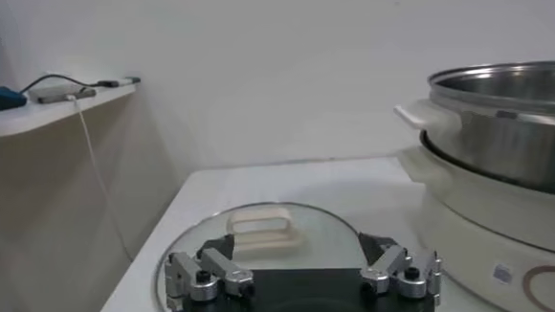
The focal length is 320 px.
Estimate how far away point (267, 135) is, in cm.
72.8
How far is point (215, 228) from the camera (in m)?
0.508
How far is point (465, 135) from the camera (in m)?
0.301
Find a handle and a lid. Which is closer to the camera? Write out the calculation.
Handle: at (424, 115), depth ≈ 32.6 cm
Lid: at (290, 235), depth ≈ 42.2 cm
Compare the depths: 32.6 < 42.2
Answer: handle
